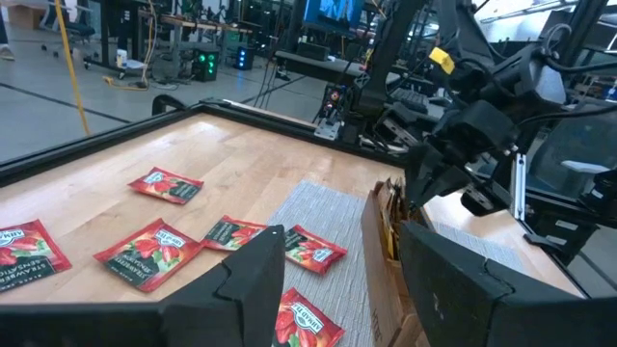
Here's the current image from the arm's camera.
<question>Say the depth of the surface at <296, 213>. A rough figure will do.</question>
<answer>Estimated at 42 centimetres.</answer>
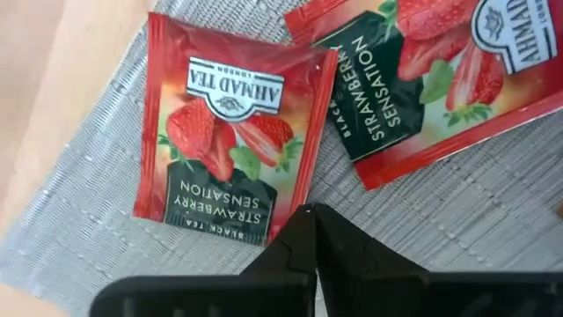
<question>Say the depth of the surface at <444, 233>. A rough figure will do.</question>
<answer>Estimated at 10 centimetres.</answer>
